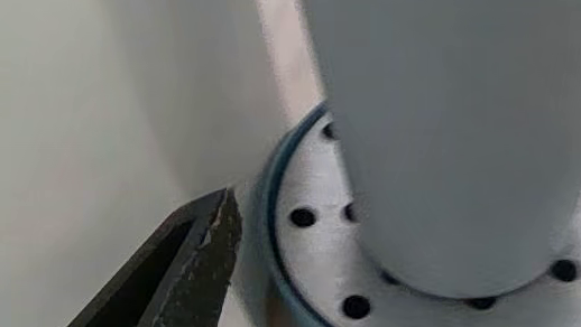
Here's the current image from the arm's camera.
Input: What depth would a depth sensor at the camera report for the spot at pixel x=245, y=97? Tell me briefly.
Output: 19.9 cm from the camera.
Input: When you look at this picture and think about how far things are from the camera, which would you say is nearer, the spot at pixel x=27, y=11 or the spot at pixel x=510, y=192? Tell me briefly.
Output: The spot at pixel x=27, y=11, it seems.
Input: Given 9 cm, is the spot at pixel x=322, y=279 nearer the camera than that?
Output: No.
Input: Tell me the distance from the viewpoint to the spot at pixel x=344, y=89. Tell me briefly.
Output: Around 14.4 cm.
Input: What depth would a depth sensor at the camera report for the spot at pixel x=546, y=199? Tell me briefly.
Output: Close to 15.2 cm.
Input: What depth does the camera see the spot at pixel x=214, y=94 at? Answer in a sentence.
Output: I'd say 17.4 cm.
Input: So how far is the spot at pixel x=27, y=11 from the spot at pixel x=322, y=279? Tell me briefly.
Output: Approximately 10.6 cm.
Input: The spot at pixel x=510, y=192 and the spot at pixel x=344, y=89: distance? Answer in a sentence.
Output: That's roughly 4.0 cm.
